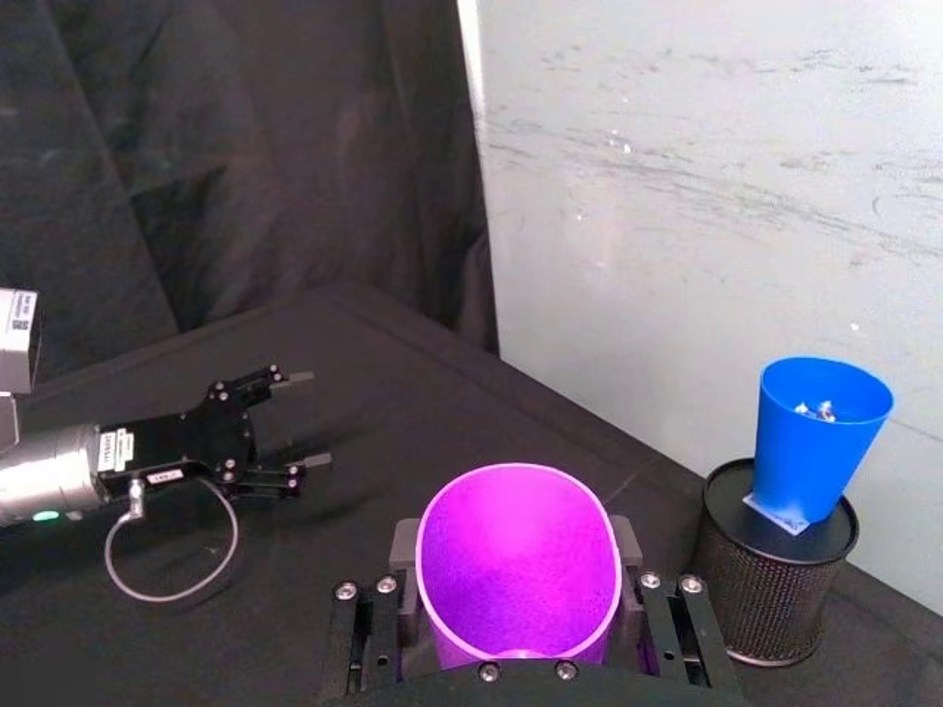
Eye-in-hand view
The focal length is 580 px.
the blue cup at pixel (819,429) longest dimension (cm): 10
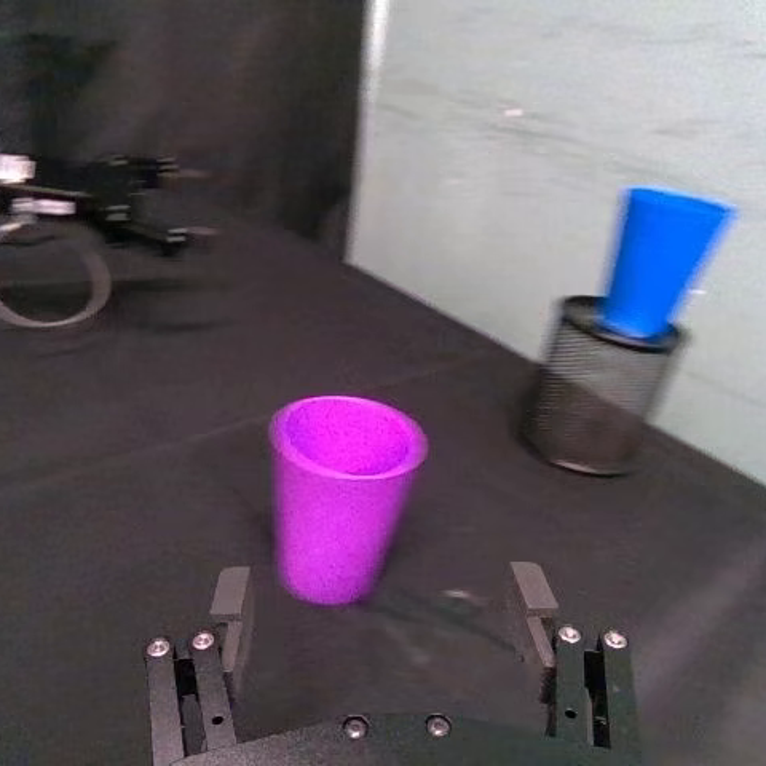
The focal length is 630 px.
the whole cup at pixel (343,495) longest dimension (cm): 10
